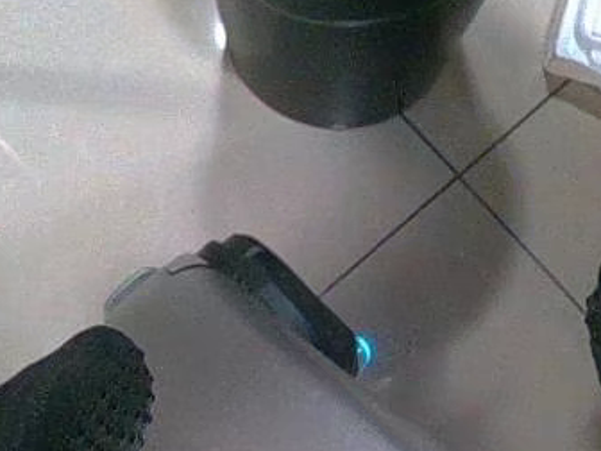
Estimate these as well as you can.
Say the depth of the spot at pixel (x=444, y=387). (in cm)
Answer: About 58.2 centimetres
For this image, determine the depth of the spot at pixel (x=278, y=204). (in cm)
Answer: About 61.6 centimetres
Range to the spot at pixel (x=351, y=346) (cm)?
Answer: About 28.5 centimetres
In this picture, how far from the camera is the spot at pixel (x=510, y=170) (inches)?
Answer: About 24.8 inches
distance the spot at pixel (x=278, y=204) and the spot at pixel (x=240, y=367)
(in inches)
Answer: About 17.5 inches
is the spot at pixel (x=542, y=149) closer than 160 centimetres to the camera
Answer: Yep
